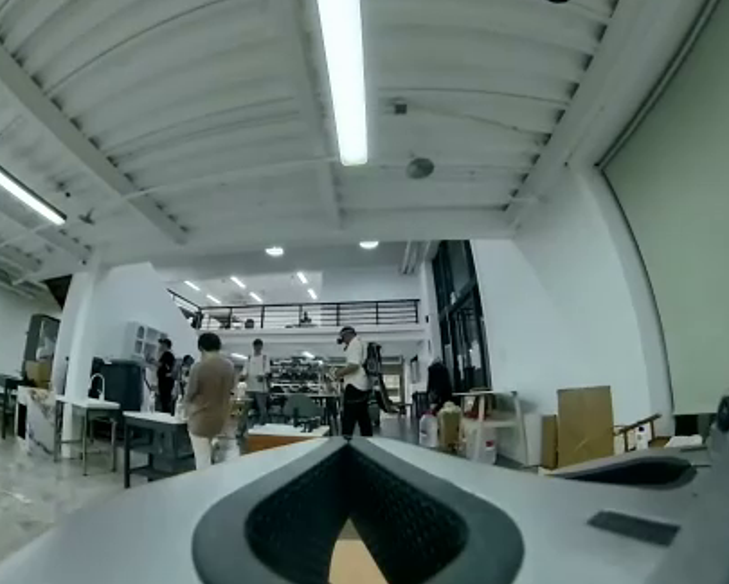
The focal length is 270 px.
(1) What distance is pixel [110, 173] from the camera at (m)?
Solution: 1.76 m
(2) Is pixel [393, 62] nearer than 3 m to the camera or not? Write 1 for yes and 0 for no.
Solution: 1
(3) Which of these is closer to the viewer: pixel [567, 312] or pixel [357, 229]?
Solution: Pixel [567, 312]
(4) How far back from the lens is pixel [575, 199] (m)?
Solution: 1.88 m
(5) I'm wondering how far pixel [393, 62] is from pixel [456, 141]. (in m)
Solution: 0.84 m
